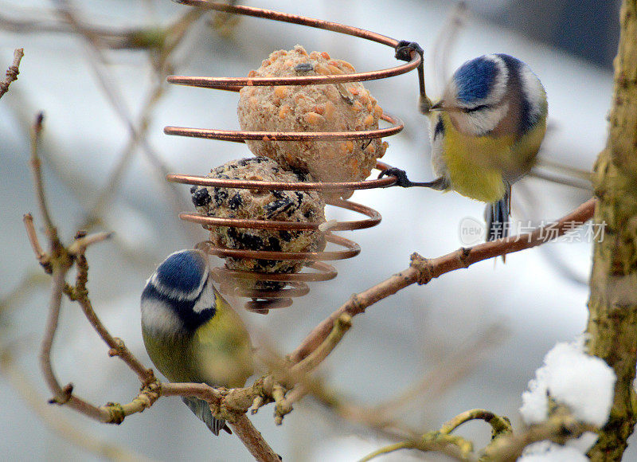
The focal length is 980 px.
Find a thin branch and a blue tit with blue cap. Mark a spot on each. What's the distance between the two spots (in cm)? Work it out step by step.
Thin branch: pixel (443, 266), depth ≈ 39.1 cm
Blue tit with blue cap: pixel (486, 134), depth ≈ 50.2 cm
Offset in the image plane ≈ 7.4 cm
Depth offset = 50.2 - 39.1 = 11.1 cm
Straight-line distance = √(offset in the image plane² + depth offset²) = √(7.4² + 11.1²) = 13.3 cm
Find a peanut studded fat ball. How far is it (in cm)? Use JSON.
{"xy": [312, 116], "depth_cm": 41.9}
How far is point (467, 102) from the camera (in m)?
0.484
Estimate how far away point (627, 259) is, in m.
0.295
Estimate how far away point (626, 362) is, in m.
0.304
